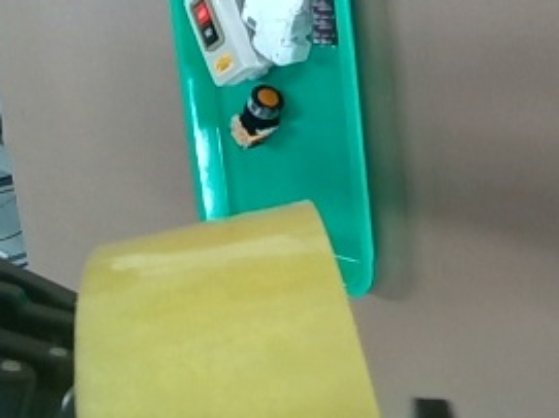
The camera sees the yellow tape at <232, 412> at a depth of 13 centimetres.
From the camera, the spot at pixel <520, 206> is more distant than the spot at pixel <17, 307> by 42 centimetres.
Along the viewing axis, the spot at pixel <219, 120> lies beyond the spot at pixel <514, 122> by 27 centimetres.
